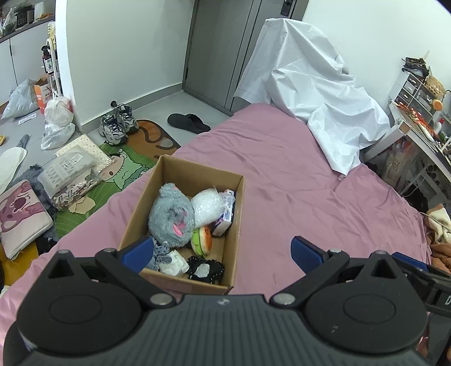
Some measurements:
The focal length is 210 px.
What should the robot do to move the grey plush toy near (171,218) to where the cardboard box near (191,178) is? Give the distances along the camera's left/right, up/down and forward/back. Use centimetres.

Right by 2.5 centimetres; up by 6.6 centimetres; forward by 5.9 centimetres

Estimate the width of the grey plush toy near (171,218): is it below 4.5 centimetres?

Nope

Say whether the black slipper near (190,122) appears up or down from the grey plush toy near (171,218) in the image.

Up

